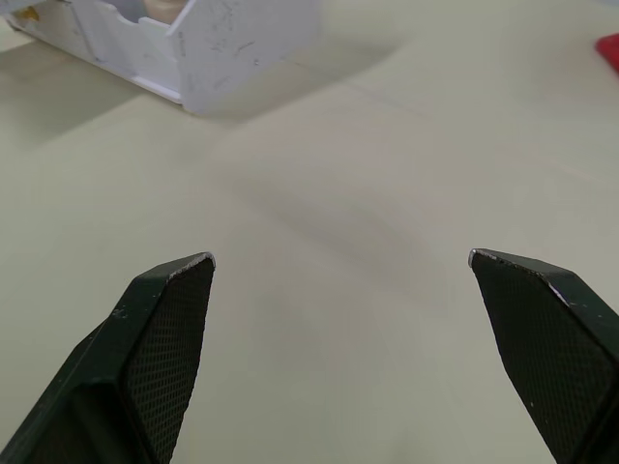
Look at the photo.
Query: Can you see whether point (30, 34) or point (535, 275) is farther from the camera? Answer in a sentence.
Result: Out of point (30, 34) and point (535, 275), the one further from the camera is point (30, 34).
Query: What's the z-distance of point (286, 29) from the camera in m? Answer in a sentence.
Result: From the look of it, point (286, 29) is 0.359m from the camera.
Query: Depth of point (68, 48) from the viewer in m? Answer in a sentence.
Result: In camera coordinates, point (68, 48) has a depth of 0.359m.
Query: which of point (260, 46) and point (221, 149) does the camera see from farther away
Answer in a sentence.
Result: As for point (260, 46) and point (221, 149), the farther away is point (260, 46).
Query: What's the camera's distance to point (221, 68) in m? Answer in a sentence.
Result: The range from the camera to point (221, 68) is 0.315m.
